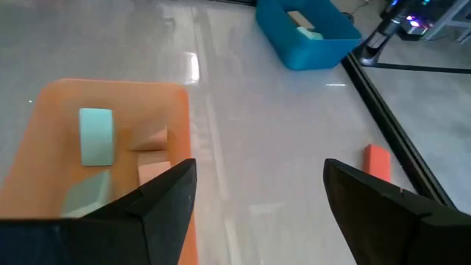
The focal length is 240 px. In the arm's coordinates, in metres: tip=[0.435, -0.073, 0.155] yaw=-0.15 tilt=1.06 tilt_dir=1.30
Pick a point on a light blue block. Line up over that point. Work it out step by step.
Light blue block: at (97, 129)
Spot straight below the gripper: (211, 253)
Error right in the picture: about -0.126 m
Error up in the picture: about 0.097 m
Picture right, in the arm's axes = (cos(yaw), sin(yaw)) = (cos(-0.15), sin(-0.15)) = (0.989, -0.149)
Picture up, in the arm's axes = (-sin(yaw), cos(yaw)) = (0.149, 0.989)
Move = error right * picture right + error up * picture up = -0.126 * (0.989, -0.149) + 0.097 * (0.149, 0.989) = (-0.110, 0.115) m
Target = tip + move = (0.435, -0.073) + (-0.110, 0.115) = (0.325, 0.042) m
Length of the move = sqrt((-0.110)^2 + 0.115^2) = 0.159 m
Lined up before the move (within 0.02 m)? 0.159 >= 0.02, so no
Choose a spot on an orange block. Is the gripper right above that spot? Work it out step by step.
Orange block: at (377, 157)
Spot straight below the gripper: (211, 253)
Error right in the picture: about 0.213 m
Error up in the picture: about 0.122 m
Picture right, in the arm's axes = (cos(yaw), sin(yaw)) = (cos(-0.15), sin(-0.15)) = (0.989, -0.149)
Picture up, in the arm's axes = (-sin(yaw), cos(yaw)) = (0.149, 0.989)
Move = error right * picture right + error up * picture up = 0.213 * (0.989, -0.149) + 0.122 * (0.149, 0.989) = (0.229, 0.089) m
Target = tip + move = (0.435, -0.073) + (0.229, 0.089) = (0.664, 0.016) m
Length of the move = sqrt(0.229^2 + 0.089^2) = 0.246 m
Lined up (within 0.02 m)? 0.246 >= 0.02, so no
